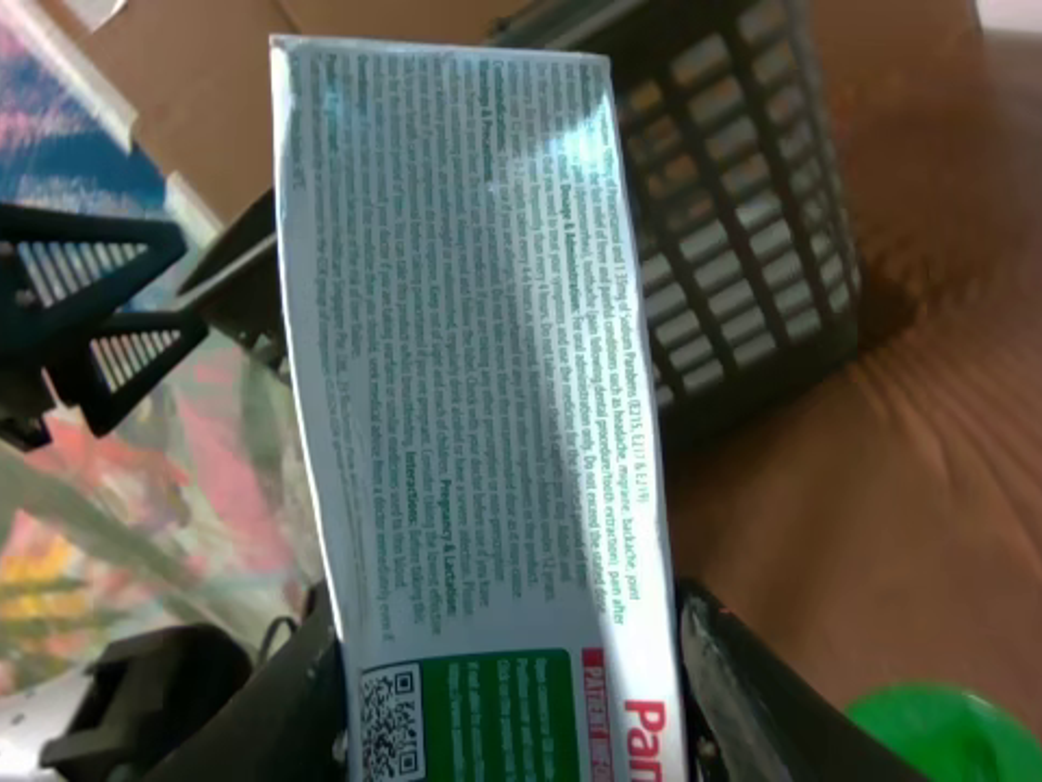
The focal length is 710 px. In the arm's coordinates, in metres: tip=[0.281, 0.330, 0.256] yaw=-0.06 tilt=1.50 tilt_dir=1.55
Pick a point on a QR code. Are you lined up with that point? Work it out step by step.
QR code: at (391, 687)
Where the gripper would land if lowered vertically: (502, 647)
Error right in the image ≈ -0.007 m
Error up in the image ≈ -0.012 m
Image right, in the arm's axes = (cos(yaw), sin(yaw)) = (cos(-0.06), sin(-0.06)) = (0.998, -0.060)
Image up, in the arm's axes = (-sin(yaw), cos(yaw)) = (0.060, 0.998)
Move = error right · image right + error up · image up = -0.007 · (0.998, -0.060) + (-0.012) · (0.060, 0.998) = (-0.008, -0.012) m
New position = tip + move = (0.281, 0.330) + (-0.008, -0.012) = (0.273, 0.318) m
Distance to move = √((-0.008)² + (-0.012)²) = 0.014 m
Lined up (within 0.02 m)? 0.014 < 0.02, so yes
